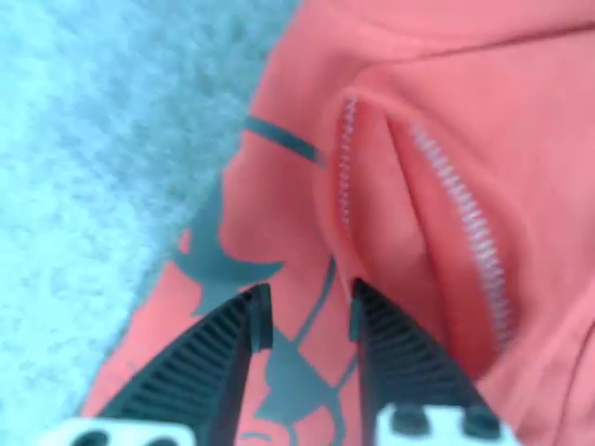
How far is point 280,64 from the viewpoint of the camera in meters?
0.128

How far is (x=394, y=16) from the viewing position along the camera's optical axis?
119 millimetres

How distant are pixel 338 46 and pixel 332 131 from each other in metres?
0.025

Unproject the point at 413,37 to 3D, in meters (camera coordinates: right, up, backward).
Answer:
(0.034, 0.054, -0.123)

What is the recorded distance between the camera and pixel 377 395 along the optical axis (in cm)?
8.5

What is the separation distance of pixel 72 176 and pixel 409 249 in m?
0.118

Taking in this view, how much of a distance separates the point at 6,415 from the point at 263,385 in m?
0.114

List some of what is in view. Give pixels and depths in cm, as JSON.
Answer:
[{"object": "red shirt", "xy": [445, 138], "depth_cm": 13.0}]

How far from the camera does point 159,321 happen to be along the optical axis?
0.488 ft

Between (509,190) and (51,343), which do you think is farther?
(51,343)

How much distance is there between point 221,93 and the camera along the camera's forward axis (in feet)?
0.438

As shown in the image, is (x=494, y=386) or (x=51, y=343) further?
(x=51, y=343)

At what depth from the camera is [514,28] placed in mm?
121

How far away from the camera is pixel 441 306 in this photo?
5.64 inches

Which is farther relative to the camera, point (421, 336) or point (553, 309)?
point (553, 309)

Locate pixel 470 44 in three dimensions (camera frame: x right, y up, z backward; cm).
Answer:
(5.1, 5.3, -12.4)

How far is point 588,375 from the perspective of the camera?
0.458ft

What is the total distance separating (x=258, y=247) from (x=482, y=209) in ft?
0.240
